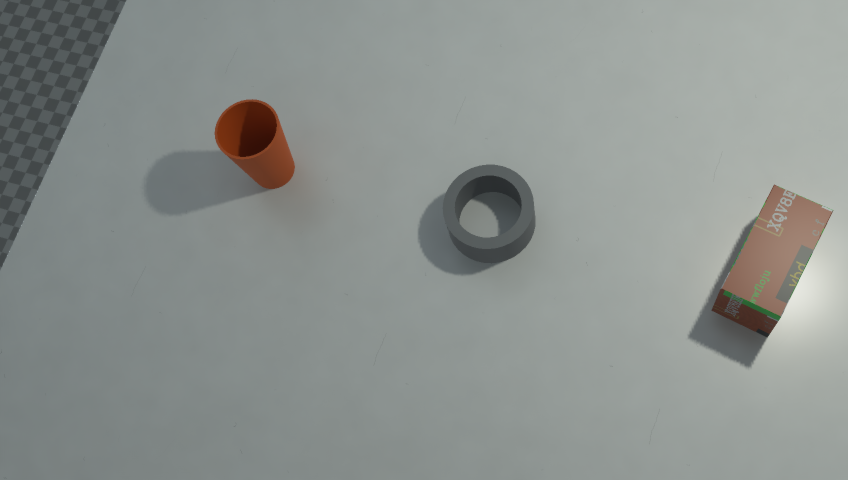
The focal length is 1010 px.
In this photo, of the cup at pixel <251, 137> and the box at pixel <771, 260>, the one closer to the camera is the box.
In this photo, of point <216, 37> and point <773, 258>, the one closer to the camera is point <773, 258>.
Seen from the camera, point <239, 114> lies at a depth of 117.7 centimeters.
